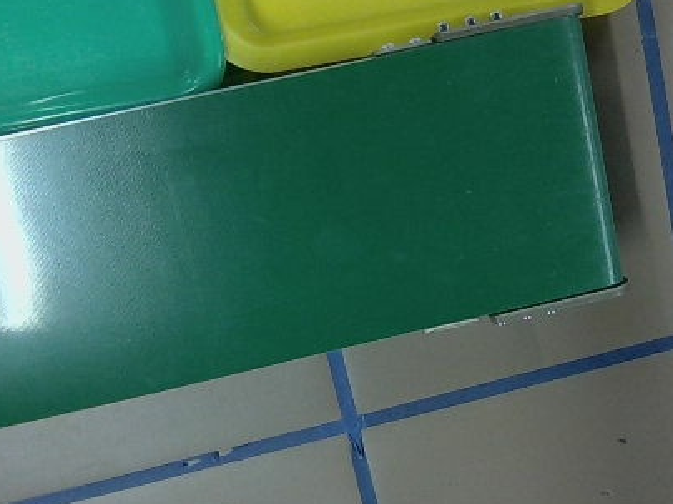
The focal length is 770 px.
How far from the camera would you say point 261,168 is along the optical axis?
41.1 cm

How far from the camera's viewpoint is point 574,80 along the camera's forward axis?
40.4 cm

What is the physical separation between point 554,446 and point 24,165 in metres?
0.370

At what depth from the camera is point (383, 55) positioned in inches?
15.85

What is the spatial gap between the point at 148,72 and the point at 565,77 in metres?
0.240

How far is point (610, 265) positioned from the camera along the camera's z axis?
1.379 ft

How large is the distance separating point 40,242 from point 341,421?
0.710 ft

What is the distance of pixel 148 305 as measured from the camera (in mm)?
421

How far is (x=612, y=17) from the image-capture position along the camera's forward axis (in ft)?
1.519

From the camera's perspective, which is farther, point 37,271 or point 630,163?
point 630,163

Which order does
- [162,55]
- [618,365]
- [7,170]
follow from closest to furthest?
[7,170]
[162,55]
[618,365]

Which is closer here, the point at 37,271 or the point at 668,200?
the point at 37,271

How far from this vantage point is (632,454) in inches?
20.38

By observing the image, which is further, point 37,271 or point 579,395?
point 579,395

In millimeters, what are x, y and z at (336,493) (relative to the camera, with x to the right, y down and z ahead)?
(0, 161, 519)

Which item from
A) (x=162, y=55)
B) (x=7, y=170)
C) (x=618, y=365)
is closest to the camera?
(x=7, y=170)

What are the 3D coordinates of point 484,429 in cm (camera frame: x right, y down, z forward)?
(9.9, 12.0, 51.3)

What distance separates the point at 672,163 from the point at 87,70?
36.4 cm

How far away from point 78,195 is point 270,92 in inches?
4.42

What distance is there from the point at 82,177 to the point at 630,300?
34.4cm

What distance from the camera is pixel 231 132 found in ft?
1.338

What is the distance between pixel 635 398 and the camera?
0.510m

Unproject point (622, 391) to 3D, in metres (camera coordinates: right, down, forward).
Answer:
(0.194, 0.095, 0.509)
